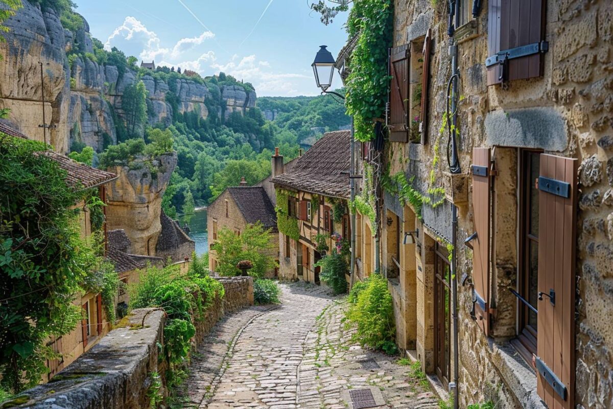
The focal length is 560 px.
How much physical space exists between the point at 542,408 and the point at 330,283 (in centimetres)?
1402

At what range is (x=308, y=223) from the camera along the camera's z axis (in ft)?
68.1

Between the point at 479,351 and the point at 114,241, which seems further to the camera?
the point at 114,241

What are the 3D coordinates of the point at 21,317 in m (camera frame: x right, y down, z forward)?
(-2.57, 1.02, 5.08)

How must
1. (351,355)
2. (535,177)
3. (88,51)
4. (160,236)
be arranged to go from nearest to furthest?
(535,177)
(351,355)
(160,236)
(88,51)

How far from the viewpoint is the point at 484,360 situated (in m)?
4.29

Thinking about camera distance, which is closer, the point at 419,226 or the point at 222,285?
the point at 419,226

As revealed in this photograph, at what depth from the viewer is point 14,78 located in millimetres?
24547

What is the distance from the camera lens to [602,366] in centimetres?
245

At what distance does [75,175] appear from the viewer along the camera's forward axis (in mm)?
9602

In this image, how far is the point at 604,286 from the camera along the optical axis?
243cm

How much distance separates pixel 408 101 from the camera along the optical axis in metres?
7.10

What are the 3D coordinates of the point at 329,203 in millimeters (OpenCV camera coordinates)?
(758, -25, 18391)

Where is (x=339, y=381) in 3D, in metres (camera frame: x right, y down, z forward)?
(0.43, 2.30, 7.34)

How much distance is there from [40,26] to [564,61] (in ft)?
95.7

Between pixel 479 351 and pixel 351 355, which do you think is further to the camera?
pixel 351 355

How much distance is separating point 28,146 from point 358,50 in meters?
4.92

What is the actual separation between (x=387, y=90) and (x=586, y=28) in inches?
224

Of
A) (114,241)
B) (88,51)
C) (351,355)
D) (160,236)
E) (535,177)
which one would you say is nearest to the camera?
(535,177)

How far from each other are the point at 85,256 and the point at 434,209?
142 inches

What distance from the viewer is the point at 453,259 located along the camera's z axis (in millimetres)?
5059

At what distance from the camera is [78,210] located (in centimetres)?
583

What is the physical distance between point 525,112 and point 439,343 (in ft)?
12.2
